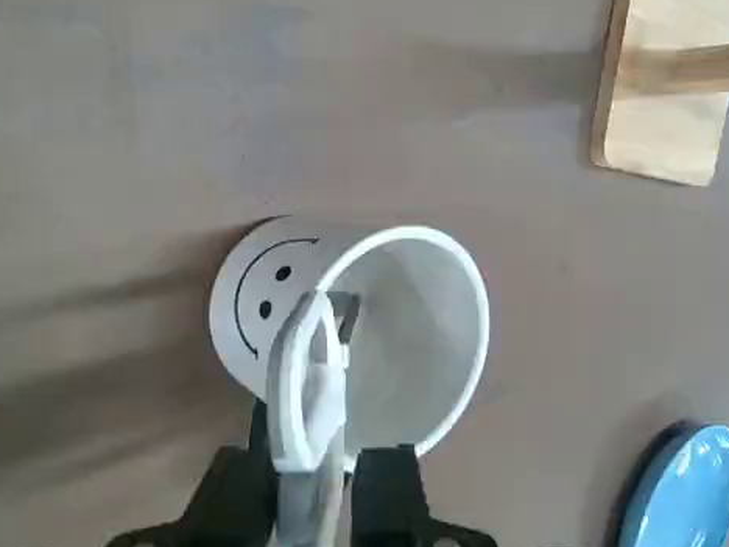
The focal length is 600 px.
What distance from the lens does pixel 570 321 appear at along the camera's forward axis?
1.429ft

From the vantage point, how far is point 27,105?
8.49 inches

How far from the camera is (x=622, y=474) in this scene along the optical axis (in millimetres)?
520

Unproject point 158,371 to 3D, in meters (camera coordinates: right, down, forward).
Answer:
(-0.090, 0.043, 0.261)

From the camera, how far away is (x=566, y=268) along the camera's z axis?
1.380 feet

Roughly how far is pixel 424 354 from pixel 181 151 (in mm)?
137

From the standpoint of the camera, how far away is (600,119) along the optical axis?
407 mm

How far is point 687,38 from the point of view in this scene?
43.8cm

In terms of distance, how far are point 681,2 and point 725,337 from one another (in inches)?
13.00

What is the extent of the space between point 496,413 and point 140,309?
9.81 inches

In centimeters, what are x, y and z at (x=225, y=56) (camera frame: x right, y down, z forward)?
(-5.9, -9.2, 25.6)

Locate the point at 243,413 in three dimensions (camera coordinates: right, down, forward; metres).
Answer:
(-0.059, 0.068, 0.290)

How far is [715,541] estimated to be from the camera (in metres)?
0.616

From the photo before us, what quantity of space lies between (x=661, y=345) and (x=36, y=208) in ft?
1.602

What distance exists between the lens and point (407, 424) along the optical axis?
25.3 cm

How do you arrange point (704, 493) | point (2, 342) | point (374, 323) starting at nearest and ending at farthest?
point (2, 342)
point (374, 323)
point (704, 493)

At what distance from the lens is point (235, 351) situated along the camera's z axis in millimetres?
248

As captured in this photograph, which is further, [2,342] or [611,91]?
[611,91]

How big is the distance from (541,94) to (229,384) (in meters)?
0.256

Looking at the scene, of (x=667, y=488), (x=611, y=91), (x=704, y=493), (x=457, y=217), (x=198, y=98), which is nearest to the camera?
(x=198, y=98)

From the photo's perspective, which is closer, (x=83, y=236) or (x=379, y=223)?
(x=83, y=236)

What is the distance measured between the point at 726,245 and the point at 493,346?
313mm
